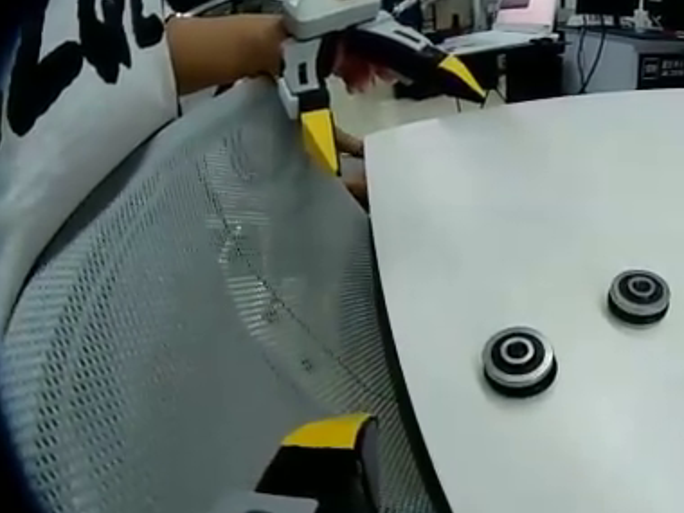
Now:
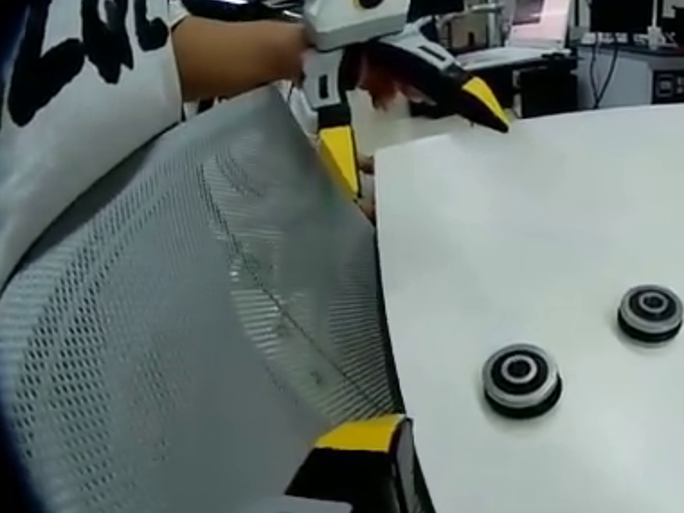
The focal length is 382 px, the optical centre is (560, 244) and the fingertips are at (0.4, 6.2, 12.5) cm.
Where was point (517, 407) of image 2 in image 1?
[516, 387]
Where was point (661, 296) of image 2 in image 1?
[649, 280]
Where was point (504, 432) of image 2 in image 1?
[504, 411]
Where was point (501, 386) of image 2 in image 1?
[500, 366]
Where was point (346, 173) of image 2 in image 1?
[328, 156]
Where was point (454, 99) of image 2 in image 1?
[431, 78]
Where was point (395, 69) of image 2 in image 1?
[371, 54]
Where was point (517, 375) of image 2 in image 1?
[515, 356]
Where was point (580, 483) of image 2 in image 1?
[577, 459]
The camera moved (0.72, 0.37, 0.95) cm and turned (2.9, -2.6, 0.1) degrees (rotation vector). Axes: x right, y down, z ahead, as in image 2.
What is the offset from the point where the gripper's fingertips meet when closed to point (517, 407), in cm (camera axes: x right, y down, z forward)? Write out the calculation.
Same point in image 1: (516, 387)
Lens distortion: small
Without the rotation = (516, 387) rotated by (-2.9, 2.6, -0.1) degrees = (533, 409)
Shift in x = 533 - 517 = 16 px
Pixels from centre = 533 - 560 = -27 px
Depth = (focal length · move right - pixels from centre · move ahead) / shift = (382 · 0.72 - (-27) · 0.95) / 16 = (275.04 - (-25.65)) / 16 = 300.69 / 16 = 18.8 cm
Right of the camera ≈ -2.3 cm
Down from the camera ≈ 8.6 cm
Offset = (right, down, depth) - fingertips = (-2.3, 8.6, 18.8) - (0.4, 6.2, 12.5) = (-2.7, 2.4, 6.3) cm
Would closing now pinch that exact spot? no
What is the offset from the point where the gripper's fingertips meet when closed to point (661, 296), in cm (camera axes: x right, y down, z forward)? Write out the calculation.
Same point in image 1: (649, 280)
Lens distortion: small
Without the rotation = (649, 280) rotated by (-2.9, 2.6, -0.1) degrees = (668, 300)
Shift in x = 668 - 661 = 7 px, too small to triangulate
Depth by eye ≈ 25.0 cm
Right of the camera ≈ 6.8 cm
Down from the camera ≈ 3.5 cm
Offset = (right, down, depth) - fingertips = (6.8, 3.5, 25.0) - (0.4, 6.2, 12.5) = (6.4, -2.7, 12.5) cm
Would closing now pinch that exact spot? no
